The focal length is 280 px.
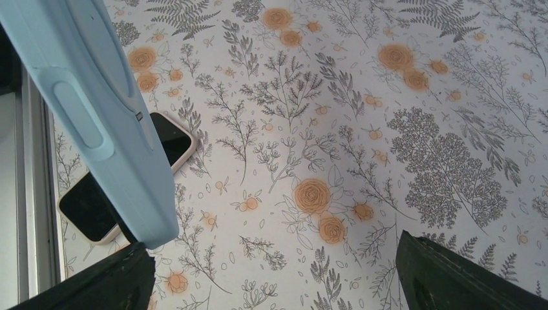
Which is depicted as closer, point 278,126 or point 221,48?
point 278,126

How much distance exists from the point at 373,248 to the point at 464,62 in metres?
0.275

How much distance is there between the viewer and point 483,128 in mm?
325

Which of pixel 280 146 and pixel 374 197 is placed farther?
pixel 280 146

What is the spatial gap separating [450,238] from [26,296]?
0.428 m

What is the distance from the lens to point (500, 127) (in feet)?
1.068

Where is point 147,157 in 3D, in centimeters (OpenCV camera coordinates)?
(-4.8, 0.0, 10.4)

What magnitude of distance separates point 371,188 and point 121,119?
26.7 centimetres

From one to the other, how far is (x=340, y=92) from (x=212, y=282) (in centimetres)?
26.2

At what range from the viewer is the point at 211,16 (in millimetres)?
398

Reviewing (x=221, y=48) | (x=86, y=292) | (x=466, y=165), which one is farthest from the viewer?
(x=221, y=48)

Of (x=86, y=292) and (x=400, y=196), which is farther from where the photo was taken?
(x=400, y=196)

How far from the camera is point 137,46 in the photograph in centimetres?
38.1

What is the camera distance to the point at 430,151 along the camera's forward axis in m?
0.317

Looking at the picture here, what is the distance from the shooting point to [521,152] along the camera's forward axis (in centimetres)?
31.3

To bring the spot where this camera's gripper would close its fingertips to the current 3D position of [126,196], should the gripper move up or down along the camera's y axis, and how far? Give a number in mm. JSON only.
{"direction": "up", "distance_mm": 22}

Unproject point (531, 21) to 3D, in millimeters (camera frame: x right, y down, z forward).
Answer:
(354, -188, 381)

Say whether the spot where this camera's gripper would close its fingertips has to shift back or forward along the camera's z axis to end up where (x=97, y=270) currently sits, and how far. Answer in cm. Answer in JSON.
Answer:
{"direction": "back", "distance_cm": 2.4}

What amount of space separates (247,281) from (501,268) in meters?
0.252

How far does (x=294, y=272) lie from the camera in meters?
0.275

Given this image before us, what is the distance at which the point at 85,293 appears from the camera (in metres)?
0.064

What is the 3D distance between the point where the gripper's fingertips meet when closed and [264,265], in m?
0.197

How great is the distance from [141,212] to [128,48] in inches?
14.63

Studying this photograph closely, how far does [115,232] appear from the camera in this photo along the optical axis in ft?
0.936

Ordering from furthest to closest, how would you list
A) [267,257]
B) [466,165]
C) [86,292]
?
[466,165]
[267,257]
[86,292]

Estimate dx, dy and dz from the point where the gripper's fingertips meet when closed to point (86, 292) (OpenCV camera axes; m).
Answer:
(-0.046, -0.002, -0.031)

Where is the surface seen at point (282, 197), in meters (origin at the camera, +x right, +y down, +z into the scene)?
(0.007, 0.044, 0.302)
